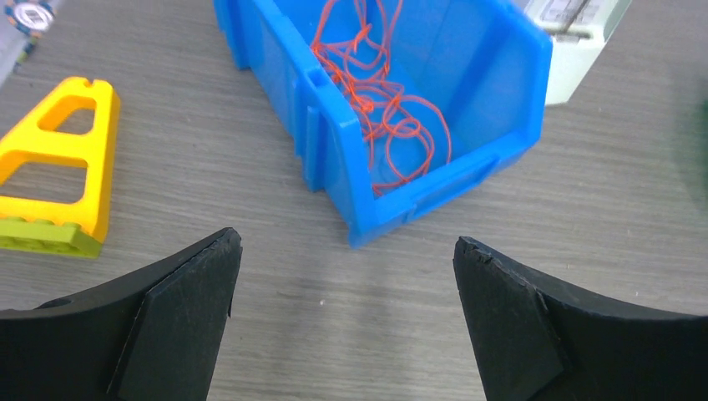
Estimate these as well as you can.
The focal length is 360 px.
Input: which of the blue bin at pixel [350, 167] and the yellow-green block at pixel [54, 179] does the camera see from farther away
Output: The yellow-green block.
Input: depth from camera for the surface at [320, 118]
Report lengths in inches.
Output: 7.5in.
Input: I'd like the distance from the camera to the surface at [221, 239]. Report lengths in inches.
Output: 5.2in.
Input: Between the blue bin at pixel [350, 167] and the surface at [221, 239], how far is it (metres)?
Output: 0.074m.
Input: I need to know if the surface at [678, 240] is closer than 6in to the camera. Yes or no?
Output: No.
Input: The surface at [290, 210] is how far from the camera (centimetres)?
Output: 26.6cm.
